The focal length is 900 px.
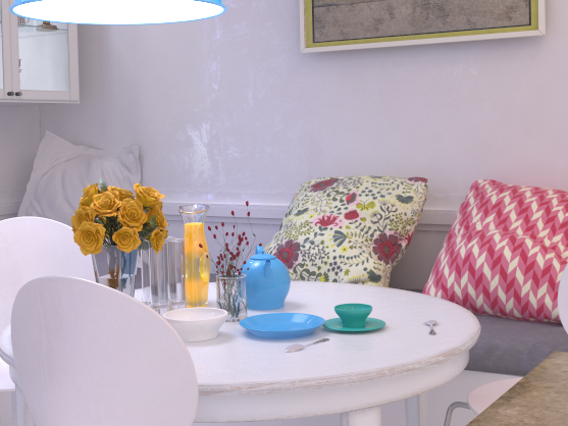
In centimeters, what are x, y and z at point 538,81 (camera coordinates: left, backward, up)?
(-90, -319, 47)

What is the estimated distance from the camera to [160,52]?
4043 mm

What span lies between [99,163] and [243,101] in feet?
2.69

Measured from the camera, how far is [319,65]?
3.63 metres

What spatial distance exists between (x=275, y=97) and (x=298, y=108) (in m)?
0.12

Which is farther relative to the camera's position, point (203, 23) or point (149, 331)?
point (203, 23)

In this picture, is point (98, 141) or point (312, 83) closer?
point (312, 83)

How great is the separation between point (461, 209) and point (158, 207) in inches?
51.6

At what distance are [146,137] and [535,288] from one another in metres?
2.04

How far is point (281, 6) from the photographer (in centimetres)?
370

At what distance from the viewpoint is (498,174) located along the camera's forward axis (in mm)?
3297

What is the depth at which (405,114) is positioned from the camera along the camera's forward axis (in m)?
3.46

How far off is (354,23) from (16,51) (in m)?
1.45

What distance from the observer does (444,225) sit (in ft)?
11.2

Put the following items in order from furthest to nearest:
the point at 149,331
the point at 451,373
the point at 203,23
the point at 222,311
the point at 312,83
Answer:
the point at 203,23 > the point at 312,83 > the point at 222,311 > the point at 451,373 > the point at 149,331

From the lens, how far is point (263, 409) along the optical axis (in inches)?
66.5

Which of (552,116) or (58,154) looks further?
(58,154)

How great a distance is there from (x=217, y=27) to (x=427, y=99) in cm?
102

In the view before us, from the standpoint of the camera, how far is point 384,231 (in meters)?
3.19

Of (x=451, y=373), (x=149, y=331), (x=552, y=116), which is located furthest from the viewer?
(x=552, y=116)

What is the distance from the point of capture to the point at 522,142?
324 cm

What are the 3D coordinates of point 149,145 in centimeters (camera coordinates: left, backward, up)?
(62, -412, 31)

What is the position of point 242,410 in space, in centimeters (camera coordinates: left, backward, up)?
(8, -168, -36)
